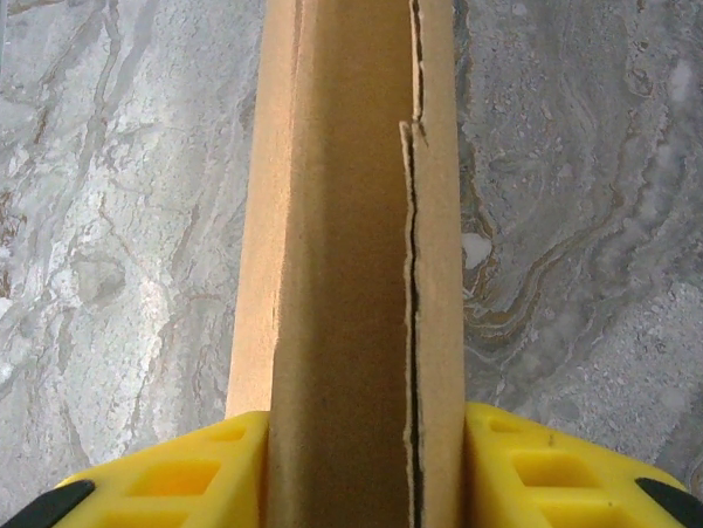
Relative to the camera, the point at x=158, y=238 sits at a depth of 10.8 inches.
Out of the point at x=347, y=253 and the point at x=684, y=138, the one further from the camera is the point at x=684, y=138.
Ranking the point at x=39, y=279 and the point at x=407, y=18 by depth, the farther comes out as the point at x=39, y=279.
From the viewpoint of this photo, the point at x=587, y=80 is 11.4 inches away.
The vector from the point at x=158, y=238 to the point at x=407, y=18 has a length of 8.8 inches.
